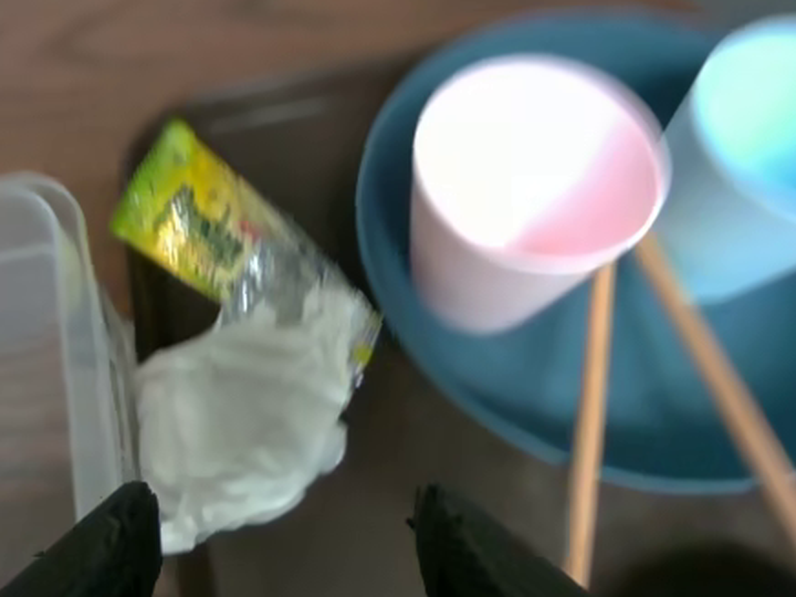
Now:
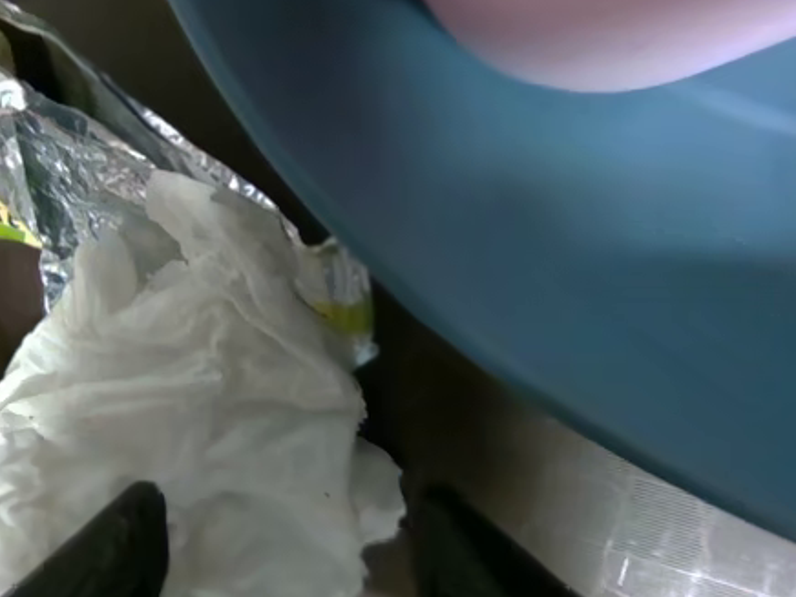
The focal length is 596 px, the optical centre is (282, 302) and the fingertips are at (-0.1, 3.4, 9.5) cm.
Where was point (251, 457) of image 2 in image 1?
[299, 406]
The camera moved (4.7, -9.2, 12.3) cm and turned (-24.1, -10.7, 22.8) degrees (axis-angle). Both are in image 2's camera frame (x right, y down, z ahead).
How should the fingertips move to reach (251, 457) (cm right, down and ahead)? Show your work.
In image 1: (299, 406)
Lens distortion: small
Without the rotation = (299, 406) rotated by (24.1, 10.7, -22.8) degrees = (402, 118)
Parallax in y = 118 - 457 = -339 px
Pixels from centre = 118 - 302 = -184 px
Depth = (focal length · move down - pixels from centre · move ahead) / parallax = (596 · (-9.2) - (-184) · 12.3) / (-339) = (-5483.2 - (-2263.2)) / (-339) = -3220 / (-339) = 9.5 cm
Right of the camera = (x - centre x) · depth / focal length = (251 - 282) · 9.5 / 596 = -0.5 cm
Down from the camera = (y - centre y) · depth / focal length = (457 - 302) · 9.5 / 596 = 2.5 cm
From the fingertips = (right, down, depth) - fingertips = (-0.5, 2.5, 9.5) - (-0.1, 3.4, 9.5) = (-0.4, -0.9, 0.0) cm
Between the fingers? yes
